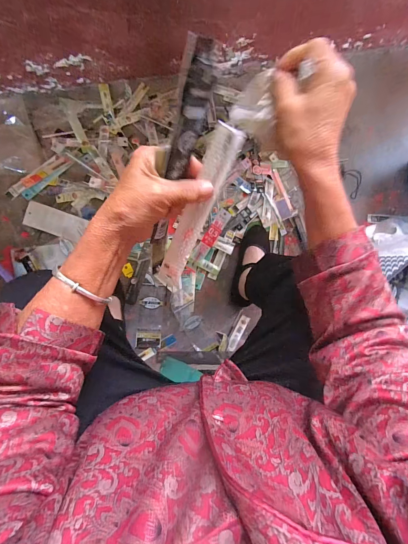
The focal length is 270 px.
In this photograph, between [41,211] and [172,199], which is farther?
[41,211]

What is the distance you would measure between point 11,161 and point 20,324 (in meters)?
0.683

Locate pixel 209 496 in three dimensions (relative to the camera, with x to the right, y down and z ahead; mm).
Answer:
(3, 131, 159)

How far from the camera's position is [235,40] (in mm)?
725

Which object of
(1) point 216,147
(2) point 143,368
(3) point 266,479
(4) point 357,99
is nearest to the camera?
(3) point 266,479

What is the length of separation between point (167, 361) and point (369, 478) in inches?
15.28

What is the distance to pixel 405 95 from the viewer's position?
3.066 feet

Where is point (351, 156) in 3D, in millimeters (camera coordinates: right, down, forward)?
(477, -375, 884)

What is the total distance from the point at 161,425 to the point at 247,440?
7.6 cm

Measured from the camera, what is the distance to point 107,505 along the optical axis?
17.2cm

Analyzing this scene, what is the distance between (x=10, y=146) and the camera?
2.418 ft

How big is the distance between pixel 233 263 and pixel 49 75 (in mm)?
705

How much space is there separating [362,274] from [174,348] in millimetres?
578

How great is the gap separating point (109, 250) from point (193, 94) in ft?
0.495

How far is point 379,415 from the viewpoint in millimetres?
213

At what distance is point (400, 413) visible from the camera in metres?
0.206

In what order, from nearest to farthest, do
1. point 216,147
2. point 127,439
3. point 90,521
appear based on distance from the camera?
point 90,521
point 127,439
point 216,147

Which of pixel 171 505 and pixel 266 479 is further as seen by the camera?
pixel 266 479

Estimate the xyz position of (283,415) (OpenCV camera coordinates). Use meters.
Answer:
(0.067, 0.121, 0.229)

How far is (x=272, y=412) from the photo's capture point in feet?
0.774

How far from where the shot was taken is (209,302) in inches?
30.60

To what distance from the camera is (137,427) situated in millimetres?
234

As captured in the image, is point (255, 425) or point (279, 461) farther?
point (255, 425)
